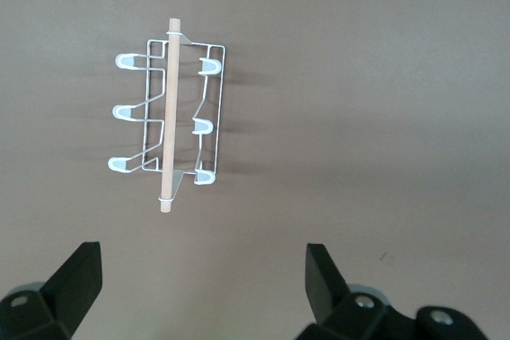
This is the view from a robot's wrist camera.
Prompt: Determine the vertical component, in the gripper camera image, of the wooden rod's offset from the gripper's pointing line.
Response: Up: 0.175 metres

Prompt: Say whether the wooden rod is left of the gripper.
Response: Yep

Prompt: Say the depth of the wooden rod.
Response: Approximately 0.428 metres

